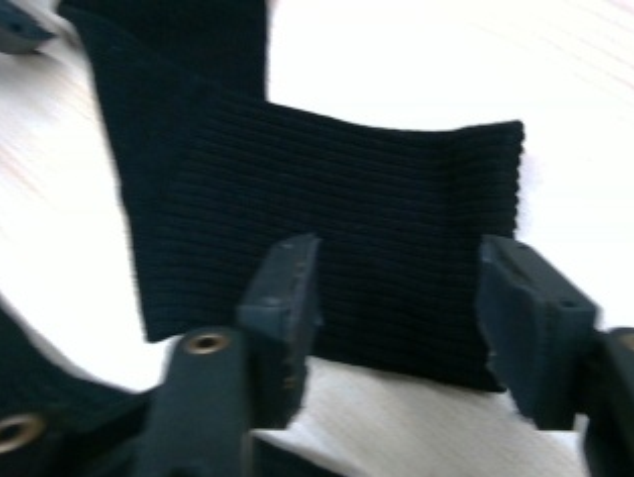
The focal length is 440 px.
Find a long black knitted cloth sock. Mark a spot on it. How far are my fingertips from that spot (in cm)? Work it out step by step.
Where the fingertips would meet: pixel (393, 267), depth ≈ 11.2 cm
Long black knitted cloth sock: pixel (247, 172), depth ≈ 14.5 cm
Ahead = object depth − fingertip depth = 14.5 − 11.2 = 3.3 cm
Right of the fingertips ≈ -4.6 cm
Down from the fingertips ≈ -2.9 cm
Distance = √(ahead² + right² + down²) = √(3.3² + (-4.6)² + (-2.9)²) = 6.4 cm
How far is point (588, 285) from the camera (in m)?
0.13
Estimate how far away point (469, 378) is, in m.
0.12
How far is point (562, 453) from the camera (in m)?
0.11
